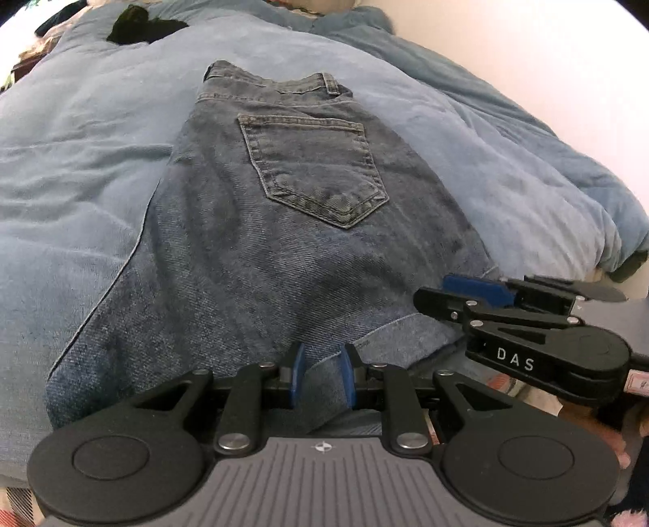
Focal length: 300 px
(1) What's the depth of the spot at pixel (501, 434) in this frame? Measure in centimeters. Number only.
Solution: 5.7
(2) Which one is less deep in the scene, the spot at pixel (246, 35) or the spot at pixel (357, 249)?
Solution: spot at pixel (357, 249)
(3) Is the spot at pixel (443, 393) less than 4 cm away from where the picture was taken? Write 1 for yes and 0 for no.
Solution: 0
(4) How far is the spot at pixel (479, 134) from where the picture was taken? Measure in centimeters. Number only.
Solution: 51.6
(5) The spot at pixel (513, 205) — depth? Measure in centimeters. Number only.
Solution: 28.8
